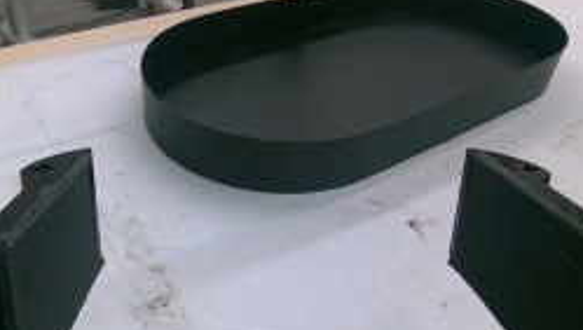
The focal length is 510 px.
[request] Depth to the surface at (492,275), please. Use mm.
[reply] 98 millimetres.
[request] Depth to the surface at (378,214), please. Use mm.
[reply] 240 millimetres.
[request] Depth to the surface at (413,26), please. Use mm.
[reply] 424 millimetres.
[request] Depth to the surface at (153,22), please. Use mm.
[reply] 395 millimetres.
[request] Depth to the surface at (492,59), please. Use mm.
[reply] 388 millimetres.
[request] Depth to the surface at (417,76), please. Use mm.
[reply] 357 millimetres.
